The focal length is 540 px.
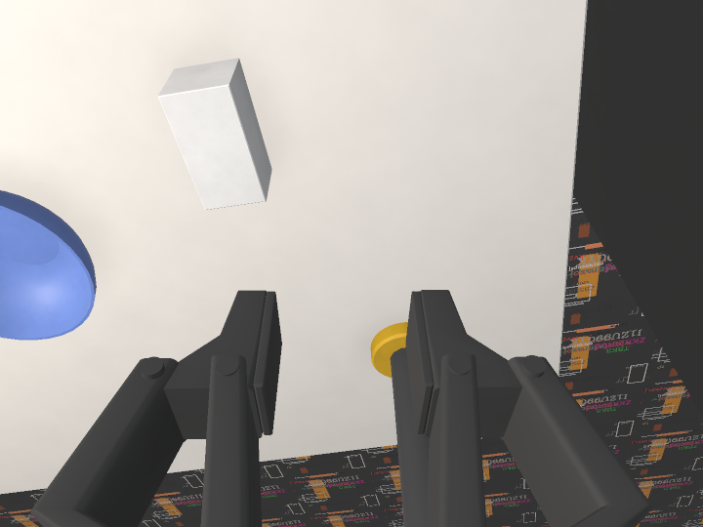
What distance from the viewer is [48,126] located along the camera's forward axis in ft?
1.557

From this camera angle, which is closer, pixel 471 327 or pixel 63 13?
pixel 63 13

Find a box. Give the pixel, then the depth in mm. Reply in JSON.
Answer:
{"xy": [218, 133], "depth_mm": 422}

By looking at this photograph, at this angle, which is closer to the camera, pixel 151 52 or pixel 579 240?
pixel 151 52

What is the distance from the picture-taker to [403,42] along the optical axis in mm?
432

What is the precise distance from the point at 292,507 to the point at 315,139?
7.140 ft

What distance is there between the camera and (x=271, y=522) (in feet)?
7.887

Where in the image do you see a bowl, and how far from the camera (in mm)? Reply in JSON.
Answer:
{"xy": [41, 272], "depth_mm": 579}

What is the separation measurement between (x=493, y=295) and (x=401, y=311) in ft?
0.352

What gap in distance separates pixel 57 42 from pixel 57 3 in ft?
0.100

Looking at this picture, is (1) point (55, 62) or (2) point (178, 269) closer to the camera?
(1) point (55, 62)

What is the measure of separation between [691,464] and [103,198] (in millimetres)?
2406

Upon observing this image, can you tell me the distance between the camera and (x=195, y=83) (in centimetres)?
41.0

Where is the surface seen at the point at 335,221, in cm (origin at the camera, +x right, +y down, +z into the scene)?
(-1.6, -4.3, 54.8)

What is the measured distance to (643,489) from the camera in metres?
2.258

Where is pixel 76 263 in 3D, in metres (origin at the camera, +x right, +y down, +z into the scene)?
(-0.287, -0.001, 0.563)

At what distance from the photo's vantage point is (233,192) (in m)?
0.459

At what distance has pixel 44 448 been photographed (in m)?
0.819

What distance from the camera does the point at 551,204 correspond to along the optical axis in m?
0.539
